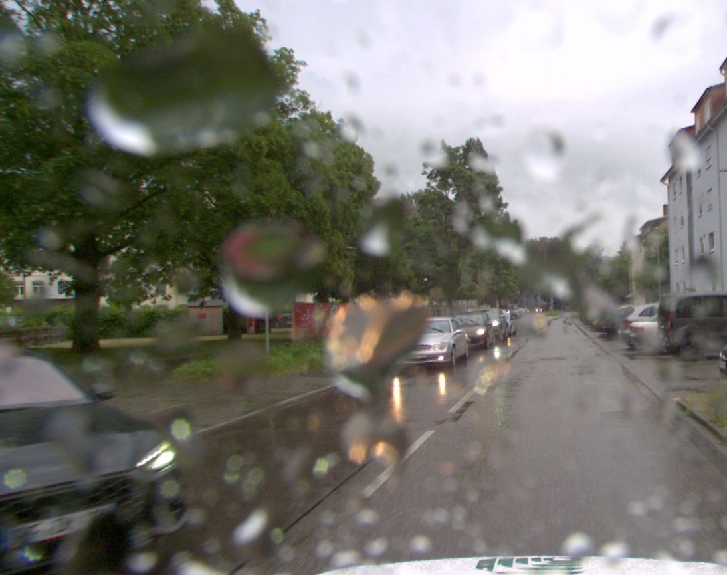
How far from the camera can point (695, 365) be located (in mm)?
12810

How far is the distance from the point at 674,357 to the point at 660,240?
158 ft

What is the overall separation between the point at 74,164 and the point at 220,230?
11.6 feet

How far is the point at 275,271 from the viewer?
18.1 m

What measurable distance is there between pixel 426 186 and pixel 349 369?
76.8 feet

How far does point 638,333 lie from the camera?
17.9 m

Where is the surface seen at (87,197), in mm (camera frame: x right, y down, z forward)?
(-5530, -1844, 15610)

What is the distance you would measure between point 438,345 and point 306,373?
364cm

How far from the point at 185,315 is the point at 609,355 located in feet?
101

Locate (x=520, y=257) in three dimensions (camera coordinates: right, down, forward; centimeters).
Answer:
(1676, -312, 6594)

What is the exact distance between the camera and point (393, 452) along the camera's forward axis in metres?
6.90

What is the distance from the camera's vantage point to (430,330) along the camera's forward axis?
1730 centimetres

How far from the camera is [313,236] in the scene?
2039cm

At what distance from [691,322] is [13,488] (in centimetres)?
1497

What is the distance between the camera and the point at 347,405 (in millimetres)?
17902

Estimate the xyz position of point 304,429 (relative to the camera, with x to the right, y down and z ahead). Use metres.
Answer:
(-1.35, 3.71, 17.85)

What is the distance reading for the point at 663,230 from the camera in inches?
2324

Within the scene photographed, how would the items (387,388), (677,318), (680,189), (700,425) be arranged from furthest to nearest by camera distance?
(680,189)
(387,388)
(677,318)
(700,425)

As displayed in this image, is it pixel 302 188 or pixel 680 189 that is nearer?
pixel 302 188

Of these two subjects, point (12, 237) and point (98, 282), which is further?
point (98, 282)

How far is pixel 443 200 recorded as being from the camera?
3693 centimetres

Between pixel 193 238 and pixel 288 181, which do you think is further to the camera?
pixel 288 181

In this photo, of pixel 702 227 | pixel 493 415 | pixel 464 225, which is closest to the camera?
pixel 493 415
